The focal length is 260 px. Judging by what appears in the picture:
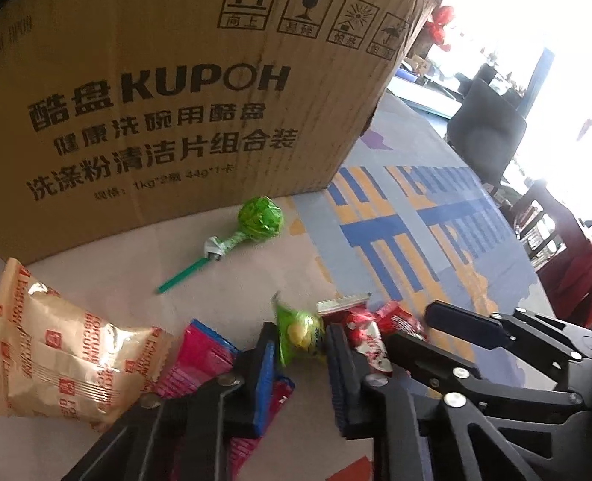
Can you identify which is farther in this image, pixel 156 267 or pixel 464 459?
pixel 156 267

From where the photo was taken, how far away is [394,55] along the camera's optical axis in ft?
0.315

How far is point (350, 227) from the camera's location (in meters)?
0.179

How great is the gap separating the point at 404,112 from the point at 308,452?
426 mm

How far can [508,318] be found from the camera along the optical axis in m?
0.116

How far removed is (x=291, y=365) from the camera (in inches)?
4.65

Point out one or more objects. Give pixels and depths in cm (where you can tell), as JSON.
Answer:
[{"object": "green lollipop", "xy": [259, 221], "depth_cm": 13.4}, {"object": "pink packet", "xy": [202, 358], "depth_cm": 9.9}, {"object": "small green snack packet", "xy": [298, 335], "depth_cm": 10.4}, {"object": "cardboard box", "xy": [167, 101], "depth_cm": 8.0}, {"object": "tan biscuit bag", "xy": [64, 353]}]

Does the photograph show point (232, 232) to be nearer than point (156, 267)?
No

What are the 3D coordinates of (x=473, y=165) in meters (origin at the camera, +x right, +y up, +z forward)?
(0.917, 0.415, 1.107)

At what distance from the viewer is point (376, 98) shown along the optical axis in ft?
0.397

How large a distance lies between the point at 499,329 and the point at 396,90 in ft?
8.370

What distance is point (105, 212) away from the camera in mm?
108

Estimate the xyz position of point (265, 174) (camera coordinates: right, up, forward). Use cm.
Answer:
(-1.7, 3.8, 14.5)

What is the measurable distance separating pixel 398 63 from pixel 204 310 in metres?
0.159

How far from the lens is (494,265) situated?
0.705 feet

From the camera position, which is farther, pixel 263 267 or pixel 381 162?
pixel 381 162

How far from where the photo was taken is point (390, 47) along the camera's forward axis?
91 mm

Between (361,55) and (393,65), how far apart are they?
0.021 meters
